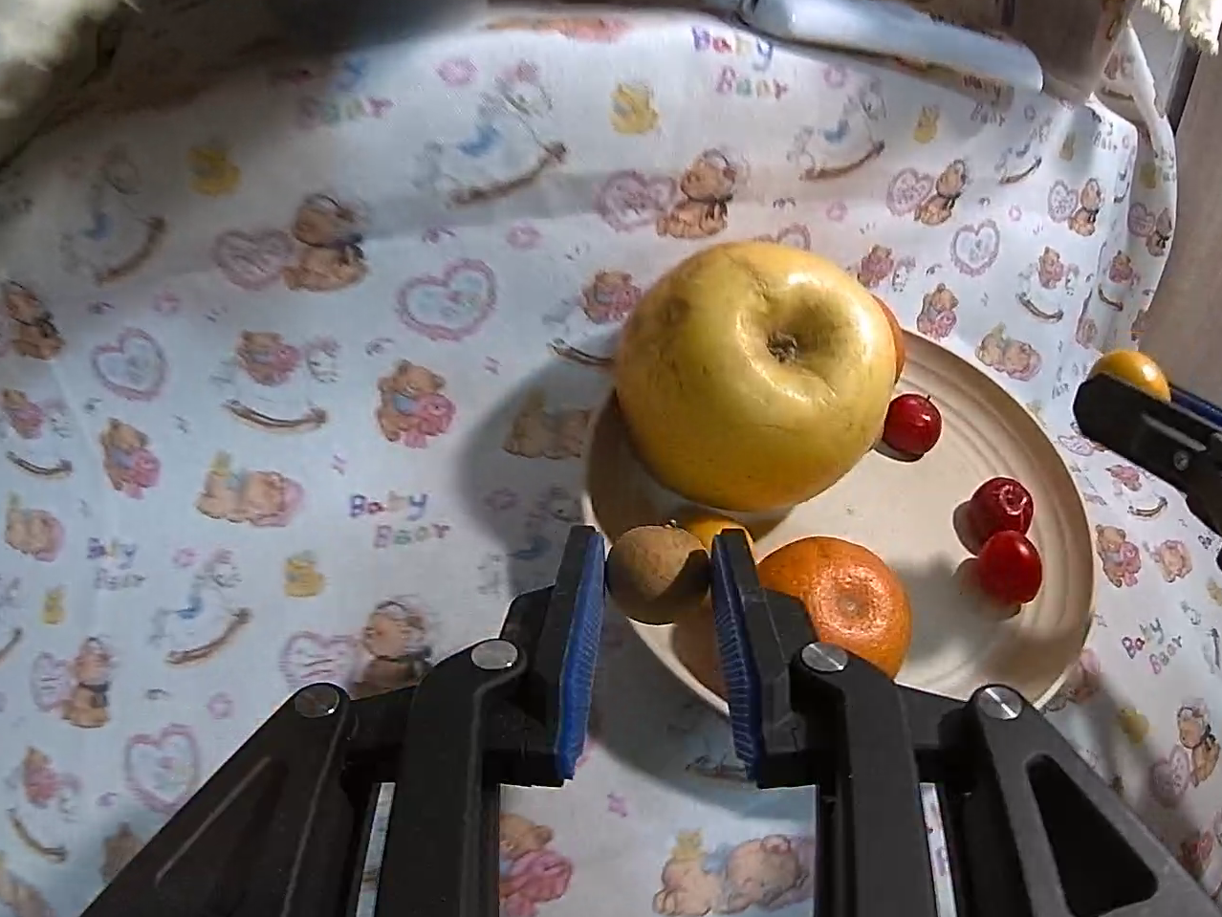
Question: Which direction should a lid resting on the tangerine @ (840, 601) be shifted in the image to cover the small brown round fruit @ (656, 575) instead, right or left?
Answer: Left.

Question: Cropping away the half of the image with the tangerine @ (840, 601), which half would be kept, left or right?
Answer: Left.

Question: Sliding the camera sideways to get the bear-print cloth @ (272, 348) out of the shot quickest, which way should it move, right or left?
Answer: Right.

